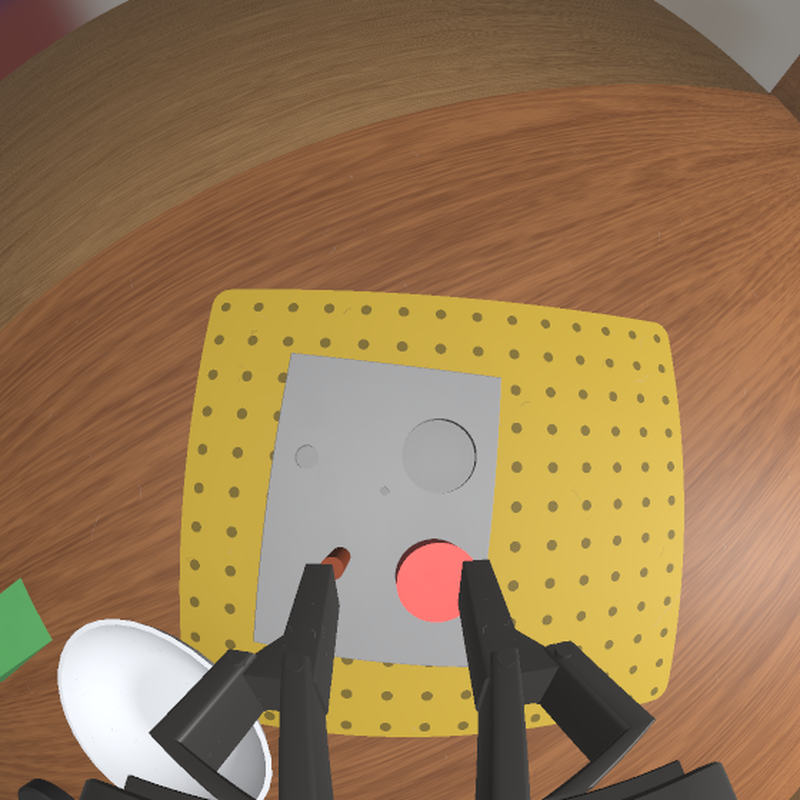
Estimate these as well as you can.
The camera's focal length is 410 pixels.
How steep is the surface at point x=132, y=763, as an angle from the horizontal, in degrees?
approx. 51 degrees
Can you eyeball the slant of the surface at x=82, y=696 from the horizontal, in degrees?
approx. 57 degrees
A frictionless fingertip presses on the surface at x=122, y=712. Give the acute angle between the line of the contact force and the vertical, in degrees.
approx. 33 degrees
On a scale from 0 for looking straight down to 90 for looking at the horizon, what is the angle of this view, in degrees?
approx. 14 degrees
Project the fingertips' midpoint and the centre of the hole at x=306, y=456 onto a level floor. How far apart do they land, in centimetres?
approx. 6.4cm
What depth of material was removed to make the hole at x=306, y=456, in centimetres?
approx. 0.4cm
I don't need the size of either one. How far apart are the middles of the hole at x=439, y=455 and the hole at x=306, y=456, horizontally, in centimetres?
approx. 6.5cm
